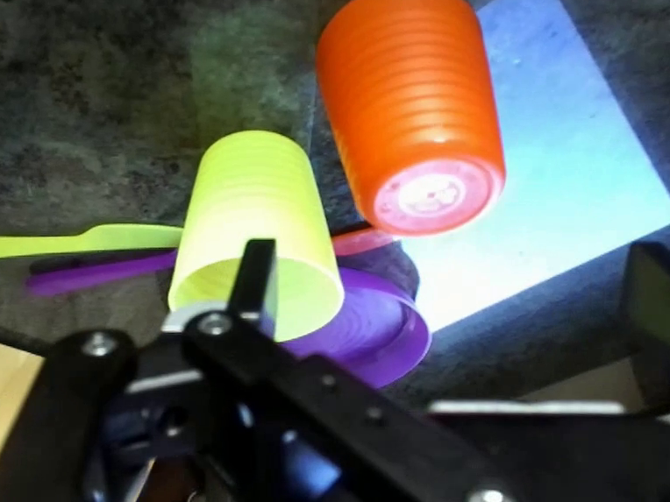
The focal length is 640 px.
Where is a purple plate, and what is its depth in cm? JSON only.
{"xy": [374, 338], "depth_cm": 49.3}
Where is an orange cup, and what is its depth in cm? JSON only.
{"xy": [405, 84], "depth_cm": 23.5}
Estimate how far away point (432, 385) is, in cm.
57.9
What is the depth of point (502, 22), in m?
0.284
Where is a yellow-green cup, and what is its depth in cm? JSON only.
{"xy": [253, 201], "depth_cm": 27.9}
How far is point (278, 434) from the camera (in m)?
0.091
